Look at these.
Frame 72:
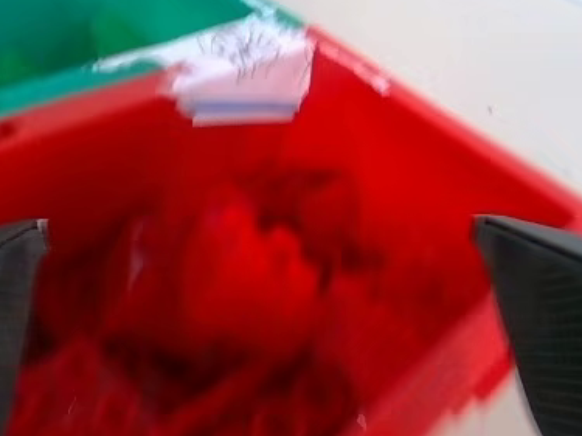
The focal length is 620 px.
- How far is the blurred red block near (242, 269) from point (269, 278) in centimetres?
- 0.8 centimetres or so.
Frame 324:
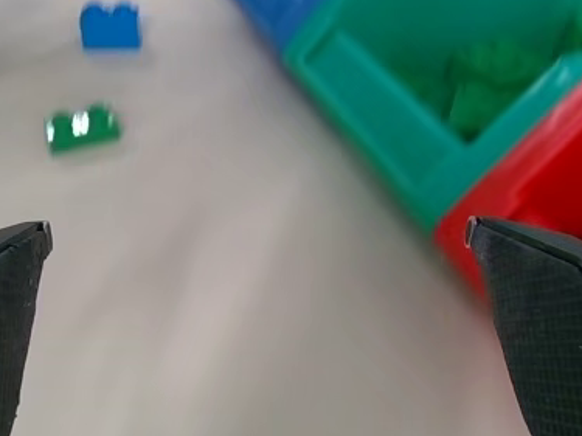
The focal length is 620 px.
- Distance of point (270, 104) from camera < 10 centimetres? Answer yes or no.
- no
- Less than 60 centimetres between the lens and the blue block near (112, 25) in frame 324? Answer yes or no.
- yes
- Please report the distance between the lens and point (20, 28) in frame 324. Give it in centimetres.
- Around 35.2 centimetres.
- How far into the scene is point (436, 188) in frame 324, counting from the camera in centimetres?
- About 21.9 centimetres.
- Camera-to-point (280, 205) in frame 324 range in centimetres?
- I'd say 25.2 centimetres.
